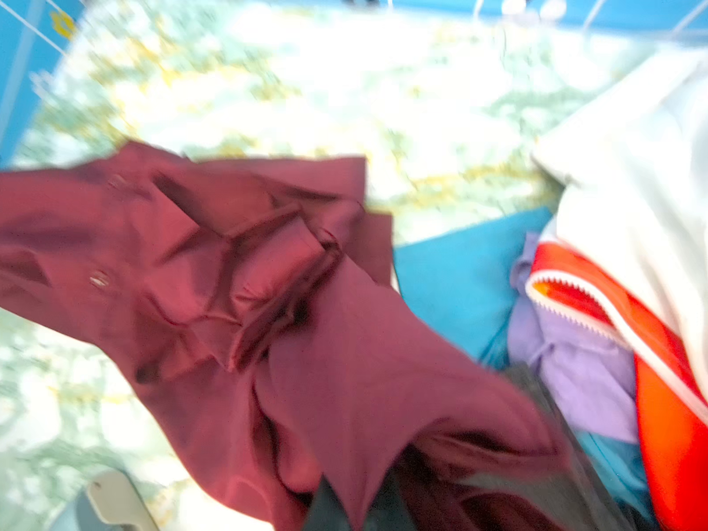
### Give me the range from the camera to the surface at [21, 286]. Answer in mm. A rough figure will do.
266 millimetres

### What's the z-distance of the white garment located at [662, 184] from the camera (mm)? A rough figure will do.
209 millimetres

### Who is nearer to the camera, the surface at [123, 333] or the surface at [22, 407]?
the surface at [123, 333]

